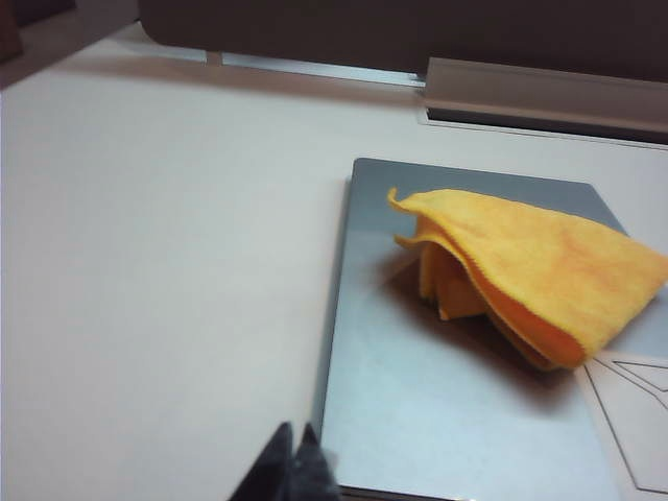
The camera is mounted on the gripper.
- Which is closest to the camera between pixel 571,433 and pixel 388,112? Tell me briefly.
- I'd say pixel 571,433.
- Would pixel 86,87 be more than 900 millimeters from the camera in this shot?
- no
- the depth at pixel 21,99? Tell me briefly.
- It's 570 millimeters away.
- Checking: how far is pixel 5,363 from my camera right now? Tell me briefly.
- It's 257 millimeters away.
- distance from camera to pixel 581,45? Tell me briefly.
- I'd estimate 684 millimeters.
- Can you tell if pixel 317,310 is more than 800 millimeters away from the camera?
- no
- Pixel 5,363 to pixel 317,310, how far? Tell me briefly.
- I'd say 176 millimeters.
